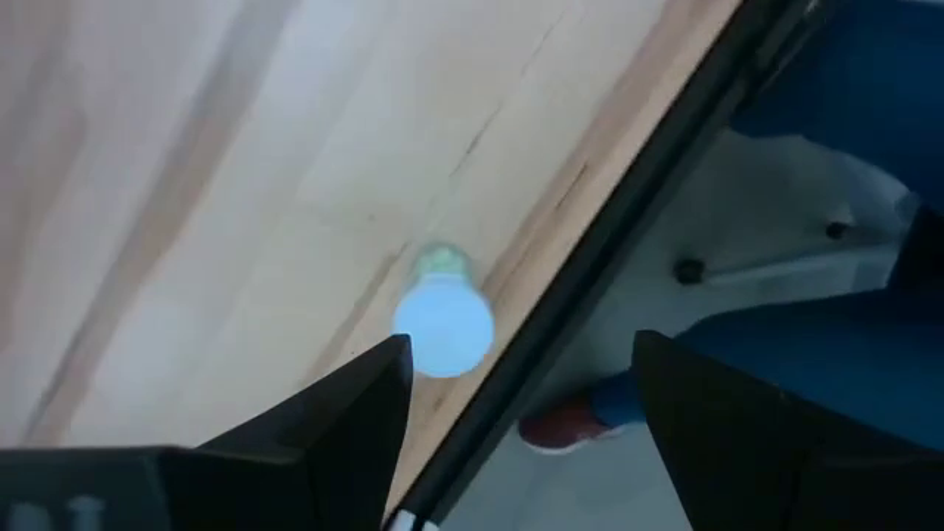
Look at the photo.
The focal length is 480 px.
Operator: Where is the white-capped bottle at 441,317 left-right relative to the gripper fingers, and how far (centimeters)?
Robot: I'd say 1.9 cm left.
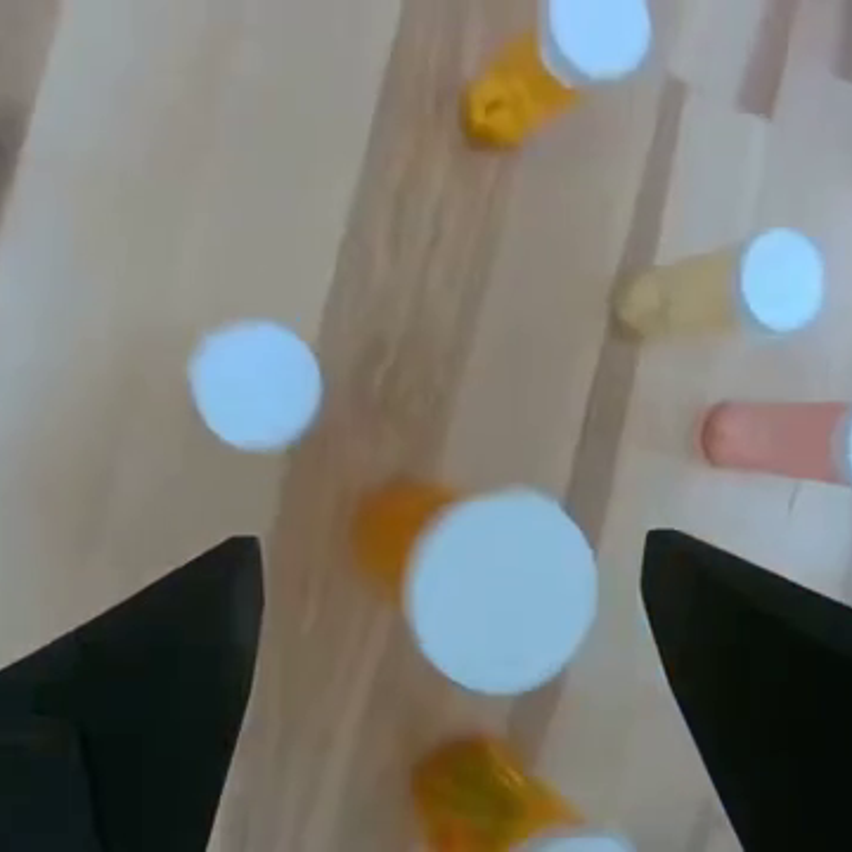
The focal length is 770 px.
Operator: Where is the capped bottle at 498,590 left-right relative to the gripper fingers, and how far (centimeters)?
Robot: I'd say 1.6 cm right.
